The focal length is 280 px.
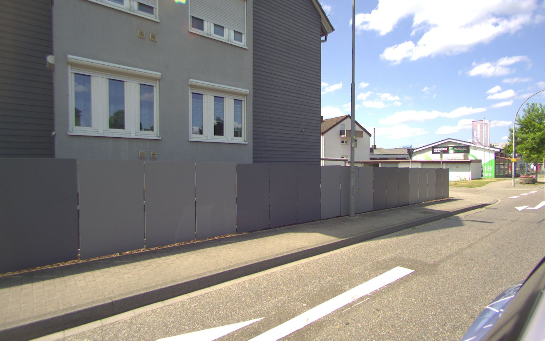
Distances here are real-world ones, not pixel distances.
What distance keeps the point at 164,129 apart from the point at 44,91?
2.64m

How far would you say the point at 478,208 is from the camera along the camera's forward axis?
37.5 feet

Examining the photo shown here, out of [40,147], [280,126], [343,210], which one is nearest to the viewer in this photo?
[40,147]

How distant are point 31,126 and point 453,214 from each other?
12.3m

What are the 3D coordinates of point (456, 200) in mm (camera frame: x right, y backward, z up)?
(8490, -12746, -1437)

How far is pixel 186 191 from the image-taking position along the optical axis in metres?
5.09

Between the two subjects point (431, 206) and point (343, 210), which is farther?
point (431, 206)

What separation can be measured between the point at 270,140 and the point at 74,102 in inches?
237

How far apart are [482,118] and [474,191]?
66.5 ft

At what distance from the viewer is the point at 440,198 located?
13.3 meters

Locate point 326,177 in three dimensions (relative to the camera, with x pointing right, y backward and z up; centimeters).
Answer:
(158, -770, -26)

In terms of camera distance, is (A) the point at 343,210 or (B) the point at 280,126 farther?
(B) the point at 280,126

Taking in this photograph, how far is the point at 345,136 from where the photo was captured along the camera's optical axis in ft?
166

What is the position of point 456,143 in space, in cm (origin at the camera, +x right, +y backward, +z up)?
(3104, -4655, 373)

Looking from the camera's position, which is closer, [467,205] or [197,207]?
[197,207]

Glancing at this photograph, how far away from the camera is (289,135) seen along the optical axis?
1086 cm

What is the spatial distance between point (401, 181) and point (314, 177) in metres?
4.95

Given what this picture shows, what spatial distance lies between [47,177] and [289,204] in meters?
4.60

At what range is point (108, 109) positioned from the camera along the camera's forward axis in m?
6.27

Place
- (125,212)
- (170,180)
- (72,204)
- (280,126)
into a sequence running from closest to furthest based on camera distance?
(72,204), (125,212), (170,180), (280,126)

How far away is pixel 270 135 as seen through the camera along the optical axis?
33.6 ft

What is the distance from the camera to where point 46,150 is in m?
6.30

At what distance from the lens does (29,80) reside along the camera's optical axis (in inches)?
240
